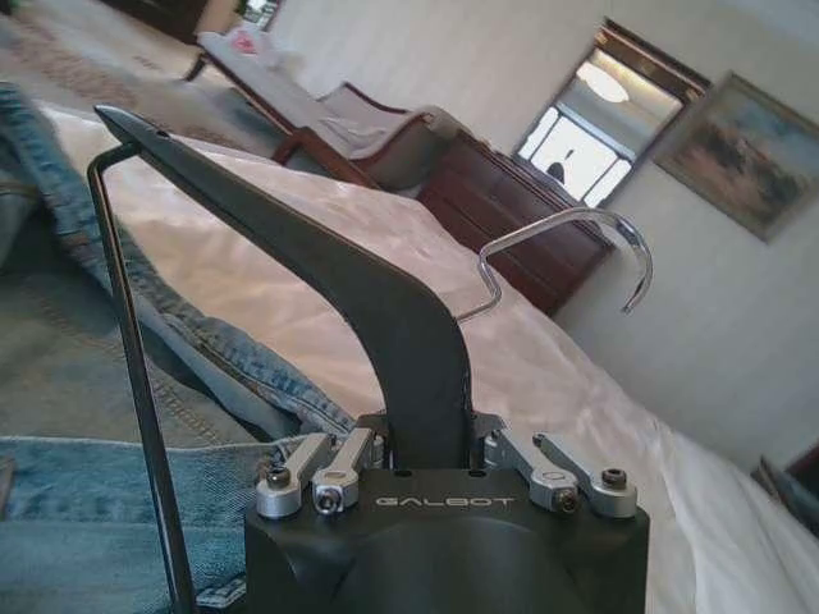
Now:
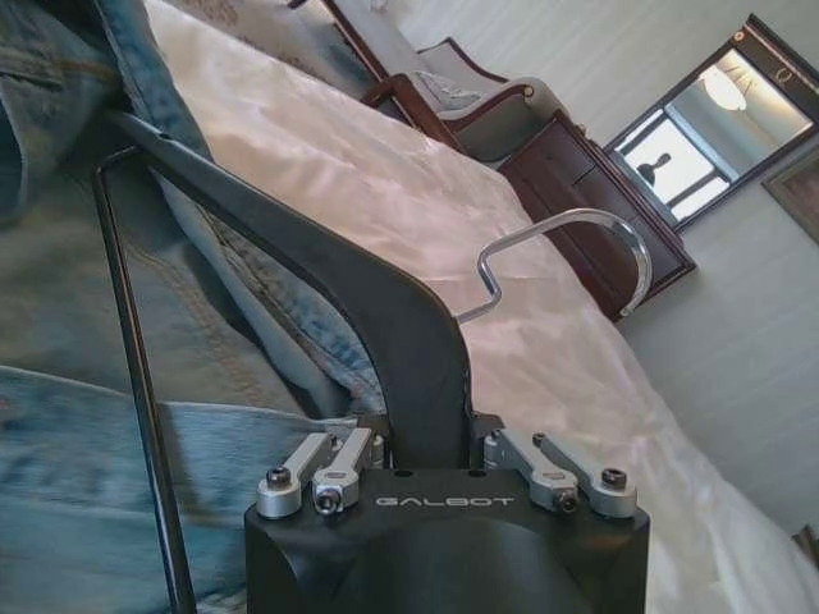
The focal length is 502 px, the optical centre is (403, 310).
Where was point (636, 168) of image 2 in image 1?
[545, 168]
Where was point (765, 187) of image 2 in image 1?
[658, 164]
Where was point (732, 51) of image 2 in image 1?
[599, 51]
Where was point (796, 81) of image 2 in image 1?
[660, 70]
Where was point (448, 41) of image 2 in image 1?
[345, 85]
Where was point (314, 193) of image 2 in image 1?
[237, 256]
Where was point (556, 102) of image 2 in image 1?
[456, 124]
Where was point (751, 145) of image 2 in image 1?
[642, 127]
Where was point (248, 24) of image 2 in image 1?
[148, 105]
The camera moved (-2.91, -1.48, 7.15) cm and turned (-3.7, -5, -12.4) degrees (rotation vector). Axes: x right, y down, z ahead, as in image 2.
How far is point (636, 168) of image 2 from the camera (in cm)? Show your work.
Match in image 1: (545, 168)
Lens distortion: small
Corrected for the turn = (545, 168) rotated by (3.7, 5, 12.4) degrees = (629, 168)
Shift in x = 629 − 636 = -7 px, too small to triangulate
Estimated depth ≈ 305.7 cm
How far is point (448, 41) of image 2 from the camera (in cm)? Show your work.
Match in image 1: (345, 85)
Lens distortion: small
Corrected for the turn = (345, 85) rotated by (3.7, 5, 12.4) degrees = (442, 43)
Shift in x = 442 − 448 = -6 px, too small to triangulate
Estimated depth ≈ 358.4 cm
